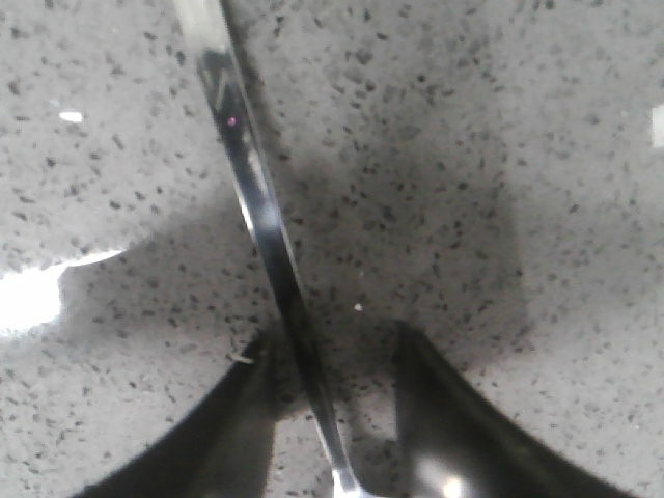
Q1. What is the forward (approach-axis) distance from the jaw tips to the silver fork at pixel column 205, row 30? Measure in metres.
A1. 0.013

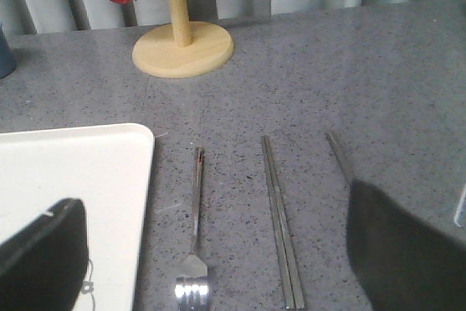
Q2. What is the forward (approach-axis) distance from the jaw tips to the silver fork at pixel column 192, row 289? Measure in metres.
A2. 0.150

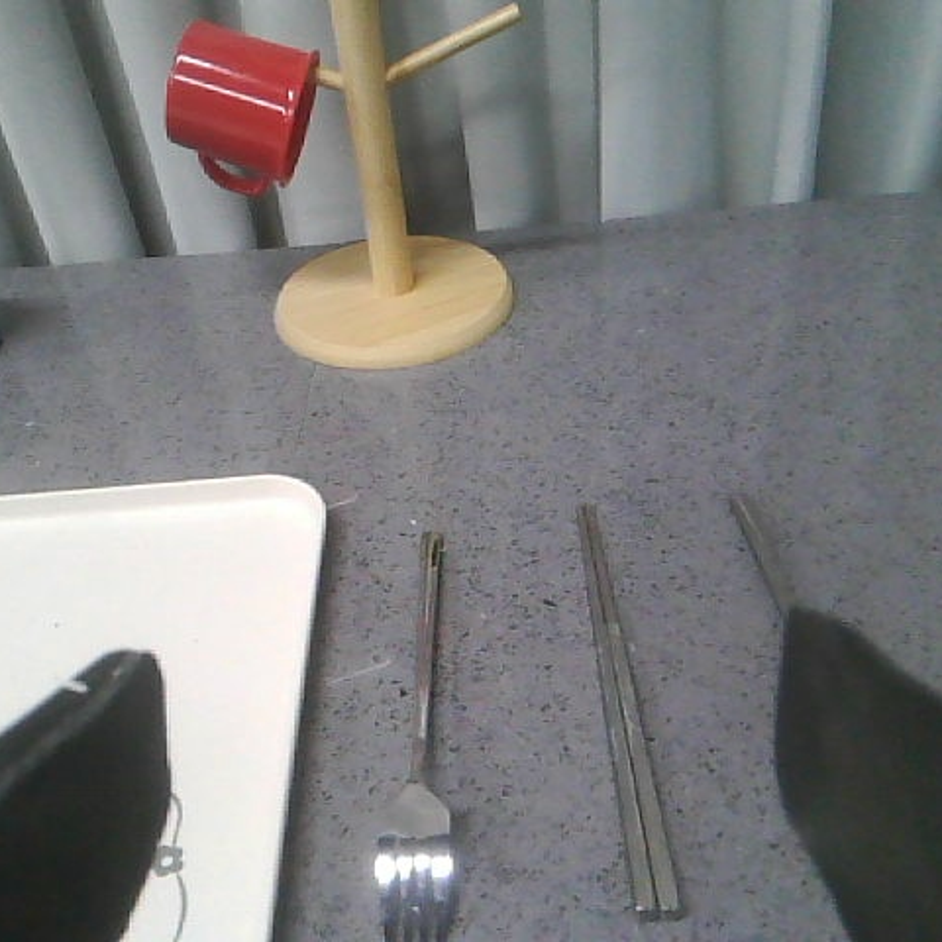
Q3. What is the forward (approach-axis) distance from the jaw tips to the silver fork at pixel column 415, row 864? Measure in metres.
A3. 0.150

